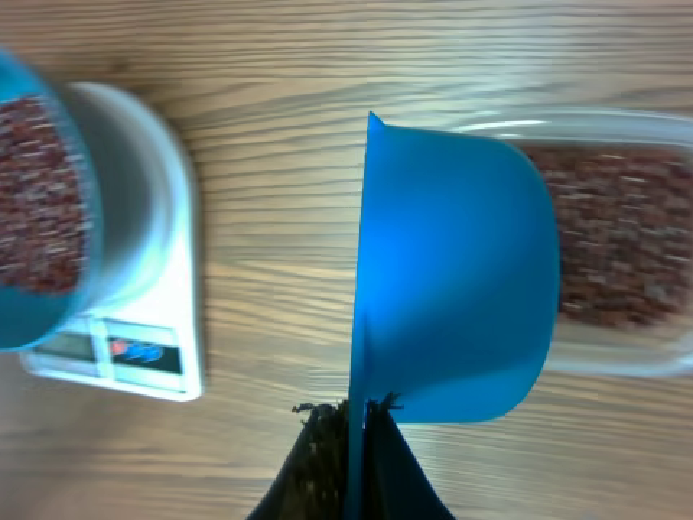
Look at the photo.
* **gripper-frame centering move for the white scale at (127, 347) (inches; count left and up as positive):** [7, -5]
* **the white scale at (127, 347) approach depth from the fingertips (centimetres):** 21
